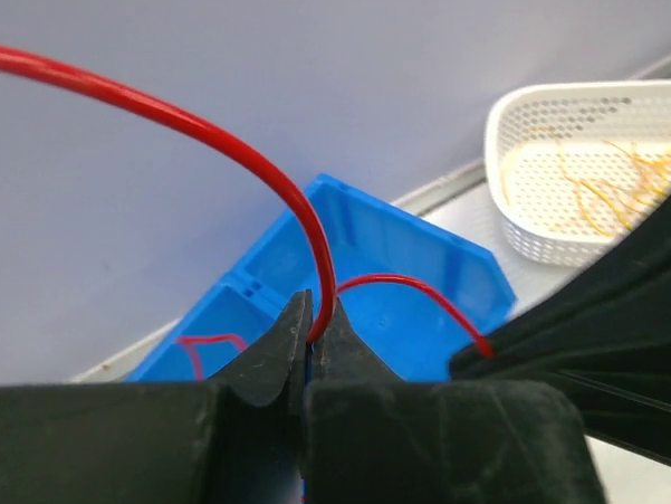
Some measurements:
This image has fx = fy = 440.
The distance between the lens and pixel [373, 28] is 397 millimetres.
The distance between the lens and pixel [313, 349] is 96 millimetres.
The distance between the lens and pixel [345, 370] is 82 millimetres.
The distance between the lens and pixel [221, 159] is 417 millimetres.
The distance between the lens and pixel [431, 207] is 588 millimetres.
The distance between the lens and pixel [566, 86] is 538 millimetres.
